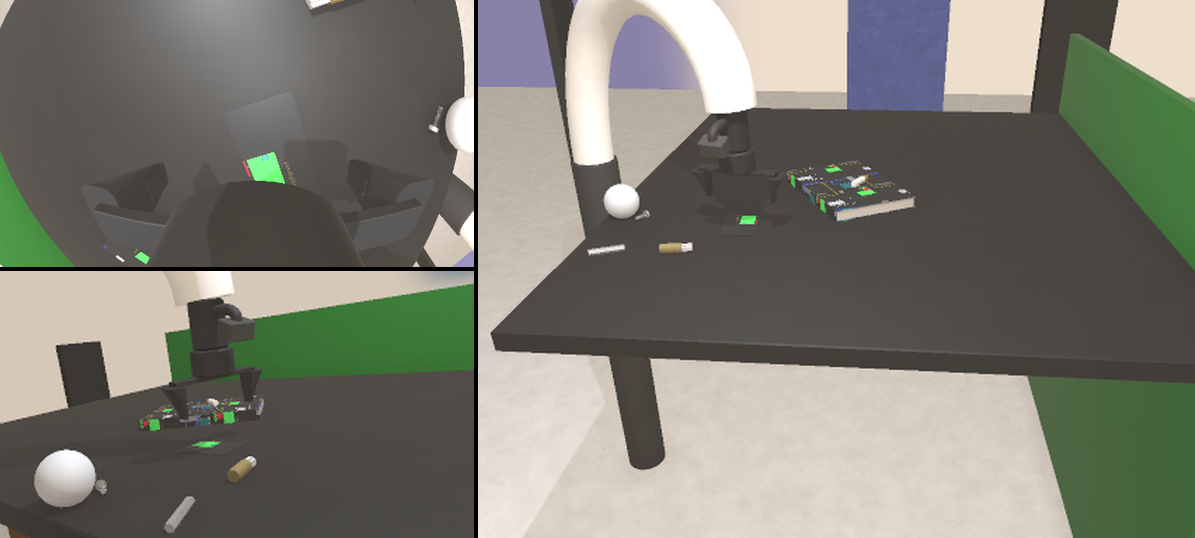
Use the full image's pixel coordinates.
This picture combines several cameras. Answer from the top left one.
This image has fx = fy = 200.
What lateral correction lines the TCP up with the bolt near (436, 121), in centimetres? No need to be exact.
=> Right 18 cm
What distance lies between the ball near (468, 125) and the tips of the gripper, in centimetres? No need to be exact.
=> 19 cm
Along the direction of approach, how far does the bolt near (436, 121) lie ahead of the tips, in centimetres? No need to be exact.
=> 4 cm
